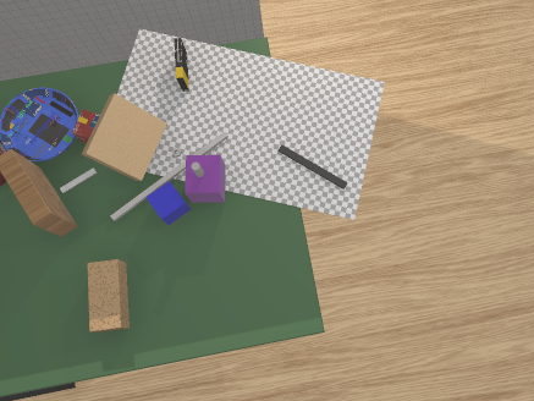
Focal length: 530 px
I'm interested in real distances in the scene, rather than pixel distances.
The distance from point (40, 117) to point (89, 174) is 14 centimeters.
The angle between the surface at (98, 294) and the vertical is 90°.
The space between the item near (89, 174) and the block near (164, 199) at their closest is 11 centimeters.
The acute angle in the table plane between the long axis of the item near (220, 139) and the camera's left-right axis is 38°.
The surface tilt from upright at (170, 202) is 89°.
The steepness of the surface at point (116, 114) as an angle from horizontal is 40°.
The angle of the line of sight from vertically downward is 15°.
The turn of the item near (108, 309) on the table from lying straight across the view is 84°.
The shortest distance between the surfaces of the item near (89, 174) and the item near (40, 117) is 5 centimeters.
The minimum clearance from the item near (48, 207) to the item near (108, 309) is 8 centimeters.
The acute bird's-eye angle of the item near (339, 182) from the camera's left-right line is 32°.
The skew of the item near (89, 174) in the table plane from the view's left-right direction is 33°.
